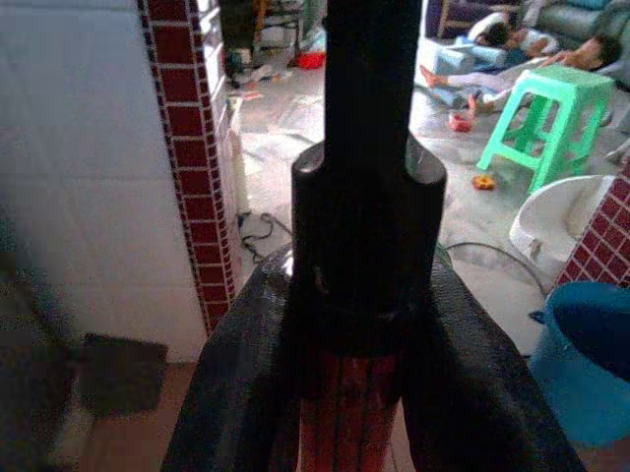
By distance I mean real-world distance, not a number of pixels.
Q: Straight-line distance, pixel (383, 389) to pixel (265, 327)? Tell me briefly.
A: Just about 27 mm.
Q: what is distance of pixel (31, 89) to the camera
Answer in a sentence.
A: I'd estimate 515 mm.
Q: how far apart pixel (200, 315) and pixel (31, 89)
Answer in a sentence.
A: I'd say 482 mm.
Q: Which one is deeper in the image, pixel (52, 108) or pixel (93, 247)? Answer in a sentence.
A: I'd go with pixel (93, 247).
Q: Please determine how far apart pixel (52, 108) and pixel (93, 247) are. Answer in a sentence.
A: My estimate is 254 mm.
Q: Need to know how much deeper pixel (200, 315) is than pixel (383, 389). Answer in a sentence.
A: Pixel (200, 315) is farther by 748 mm.
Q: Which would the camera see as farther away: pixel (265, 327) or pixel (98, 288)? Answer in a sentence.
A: Pixel (98, 288) is deeper.
